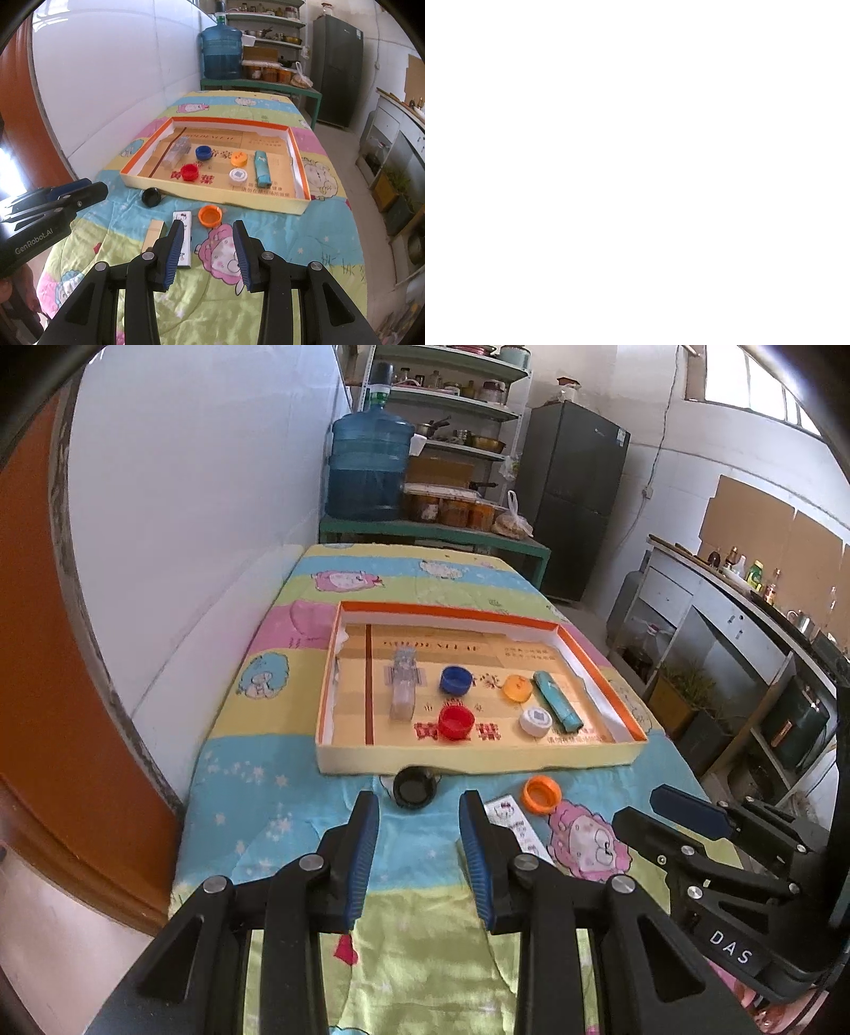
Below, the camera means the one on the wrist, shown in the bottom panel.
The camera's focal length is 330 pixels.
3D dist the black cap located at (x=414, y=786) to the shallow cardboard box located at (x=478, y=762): 0.051 metres
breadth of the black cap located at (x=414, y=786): 0.031 metres
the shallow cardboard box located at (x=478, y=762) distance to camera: 0.236 metres
